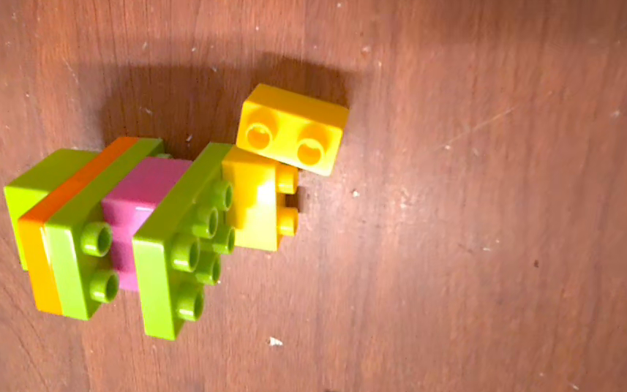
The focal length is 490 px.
Is it the case that pixel [235, 330] is closer to the camera than the pink brick located at [140, 202]?
1) Yes 2) No
2

Say the depth of pixel [247, 67].
1) 87 millimetres 2) 167 millimetres 3) 319 millimetres
2

What distance separates pixel [245, 39] from the camera?
1) 330 millimetres 2) 163 millimetres
2

What distance separates pixel [407, 340] from the pink brick located at [140, 202]?
1) 464 millimetres 2) 117 millimetres 3) 293 millimetres 4) 185 millimetres
2

